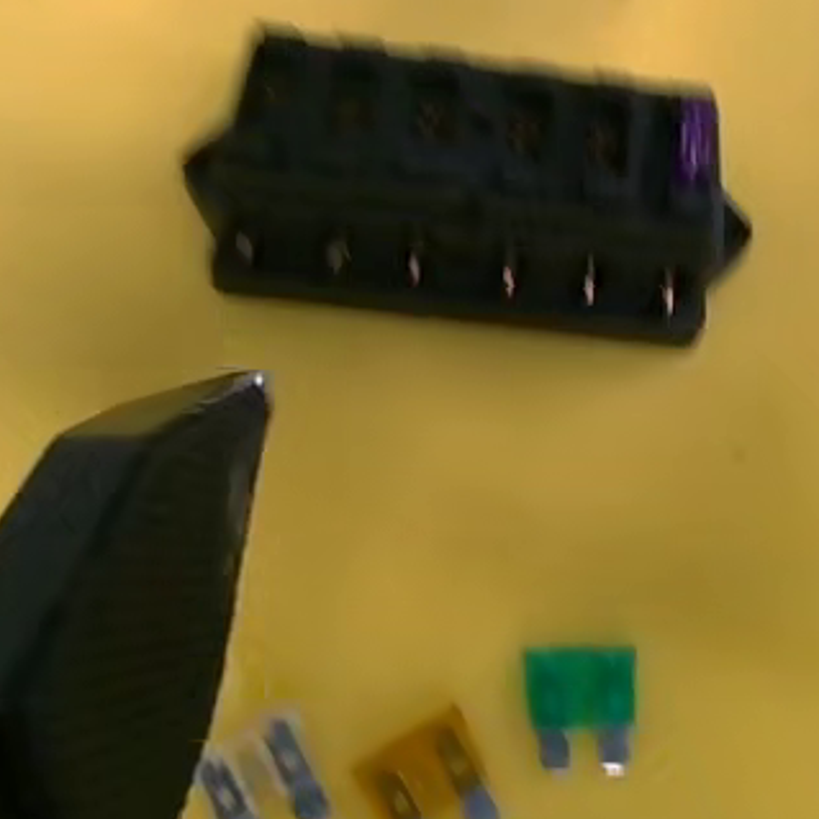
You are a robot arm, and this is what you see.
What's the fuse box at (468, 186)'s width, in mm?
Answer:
around 46 millimeters
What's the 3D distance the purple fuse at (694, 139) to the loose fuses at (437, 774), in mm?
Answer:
around 113 millimeters
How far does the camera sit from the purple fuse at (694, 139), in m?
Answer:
around 0.181 meters
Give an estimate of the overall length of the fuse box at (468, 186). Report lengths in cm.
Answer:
around 10.7 centimeters
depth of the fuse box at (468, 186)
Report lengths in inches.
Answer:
around 6.8 inches
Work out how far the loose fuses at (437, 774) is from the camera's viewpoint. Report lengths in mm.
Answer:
around 151 millimeters
